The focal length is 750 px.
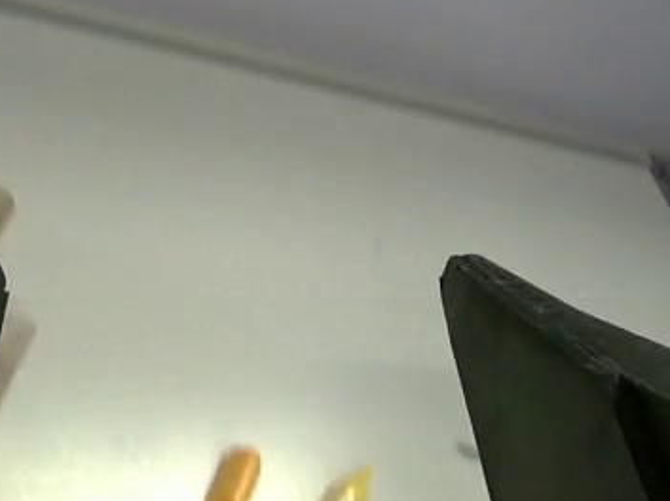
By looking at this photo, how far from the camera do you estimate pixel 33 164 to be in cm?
52.9

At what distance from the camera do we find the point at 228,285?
1.835ft

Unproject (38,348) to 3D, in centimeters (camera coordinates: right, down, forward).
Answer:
(-18.8, 6.2, 45.9)

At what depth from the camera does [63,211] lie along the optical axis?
0.521m

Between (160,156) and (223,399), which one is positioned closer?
(223,399)

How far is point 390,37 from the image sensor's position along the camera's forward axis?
2.503 feet

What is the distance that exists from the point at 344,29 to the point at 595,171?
371 mm

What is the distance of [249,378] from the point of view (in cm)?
52.5

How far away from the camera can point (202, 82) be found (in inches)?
26.40

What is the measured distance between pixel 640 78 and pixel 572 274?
273 millimetres

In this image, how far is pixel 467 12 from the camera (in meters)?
0.755

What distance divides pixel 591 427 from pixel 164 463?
0.409 metres

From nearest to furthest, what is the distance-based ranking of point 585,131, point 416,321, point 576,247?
point 416,321, point 576,247, point 585,131

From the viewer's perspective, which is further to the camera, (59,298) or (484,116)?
(484,116)

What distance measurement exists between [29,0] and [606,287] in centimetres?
63.4

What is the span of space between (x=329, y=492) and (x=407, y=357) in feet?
0.456

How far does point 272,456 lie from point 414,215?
29.3 centimetres

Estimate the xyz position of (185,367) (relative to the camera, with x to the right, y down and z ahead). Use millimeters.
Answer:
(-102, 79, 504)

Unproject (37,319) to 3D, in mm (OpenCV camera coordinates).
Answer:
(-193, 45, 468)

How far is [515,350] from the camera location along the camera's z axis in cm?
11.7

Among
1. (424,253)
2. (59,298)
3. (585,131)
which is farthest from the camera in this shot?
(585,131)

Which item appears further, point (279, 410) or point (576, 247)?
point (576, 247)

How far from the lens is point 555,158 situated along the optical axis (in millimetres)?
896
